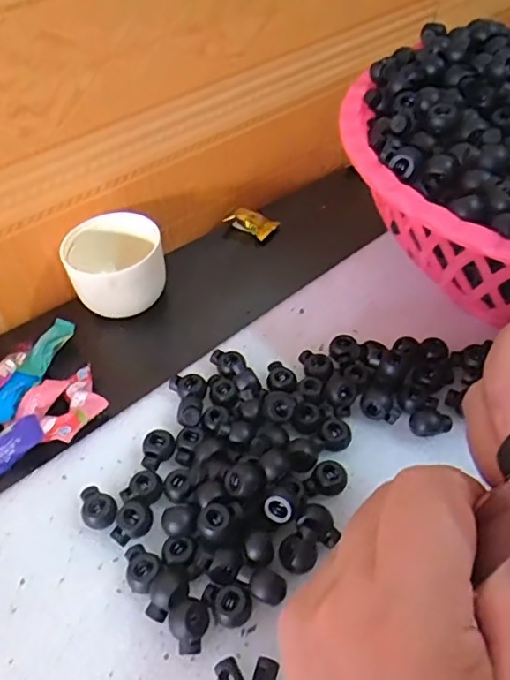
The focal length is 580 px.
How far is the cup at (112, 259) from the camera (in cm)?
41.8
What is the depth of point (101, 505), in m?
0.295
